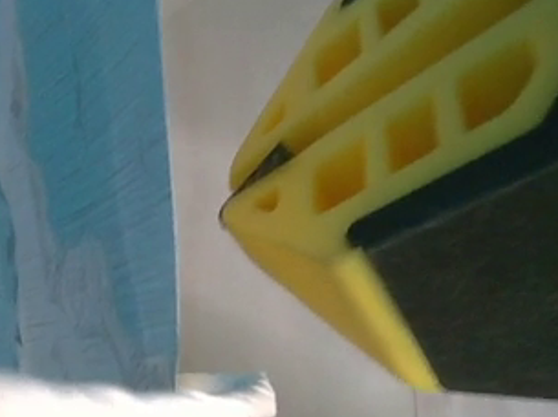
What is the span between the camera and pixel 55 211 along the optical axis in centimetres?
10.5

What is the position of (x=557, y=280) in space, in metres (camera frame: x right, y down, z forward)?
(0.031, 0.008, 0.086)

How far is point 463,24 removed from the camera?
0.101 m

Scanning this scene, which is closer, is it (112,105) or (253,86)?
(112,105)

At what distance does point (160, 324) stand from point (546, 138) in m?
0.047

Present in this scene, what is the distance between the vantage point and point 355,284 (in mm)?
91

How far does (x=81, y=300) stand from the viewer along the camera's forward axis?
0.099m

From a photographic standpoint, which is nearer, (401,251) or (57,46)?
(401,251)

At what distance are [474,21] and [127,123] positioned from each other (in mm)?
48

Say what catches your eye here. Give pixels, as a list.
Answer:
- printed blue wall (35, 167)

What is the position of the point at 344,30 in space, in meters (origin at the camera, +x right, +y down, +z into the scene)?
(0.010, -0.028, 0.117)

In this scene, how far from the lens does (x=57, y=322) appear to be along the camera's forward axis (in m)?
0.104

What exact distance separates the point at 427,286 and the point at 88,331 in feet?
0.150

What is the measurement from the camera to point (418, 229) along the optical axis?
8.2cm

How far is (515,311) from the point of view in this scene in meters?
0.091

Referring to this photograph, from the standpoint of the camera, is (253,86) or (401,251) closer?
(401,251)

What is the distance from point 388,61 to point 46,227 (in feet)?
0.185

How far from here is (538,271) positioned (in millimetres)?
85
